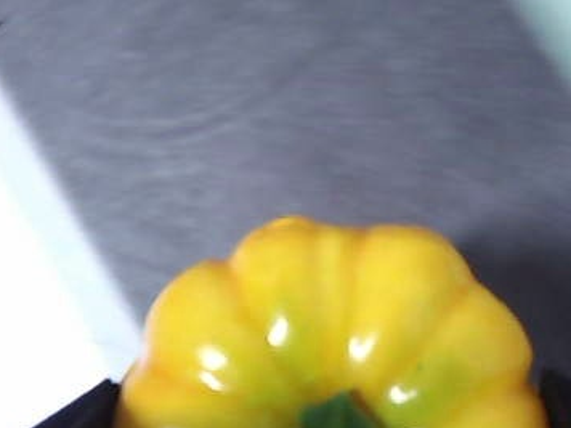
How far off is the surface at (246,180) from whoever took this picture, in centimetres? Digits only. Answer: 23.5
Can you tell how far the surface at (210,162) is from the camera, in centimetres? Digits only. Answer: 23.8
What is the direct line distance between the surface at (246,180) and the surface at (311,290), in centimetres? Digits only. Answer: 12.1
